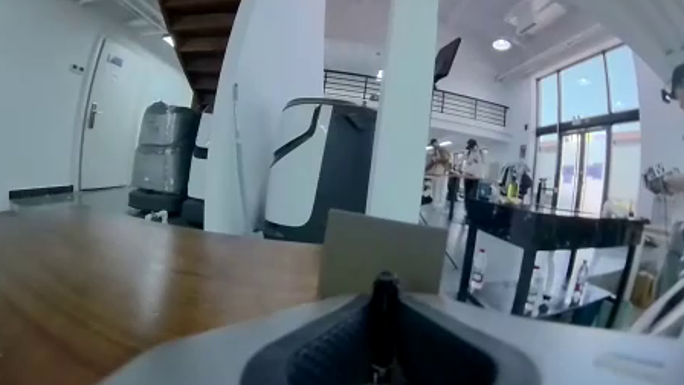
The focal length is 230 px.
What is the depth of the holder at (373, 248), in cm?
14.8
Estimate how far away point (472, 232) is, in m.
1.167
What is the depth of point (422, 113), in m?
0.933
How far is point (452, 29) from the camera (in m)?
5.655
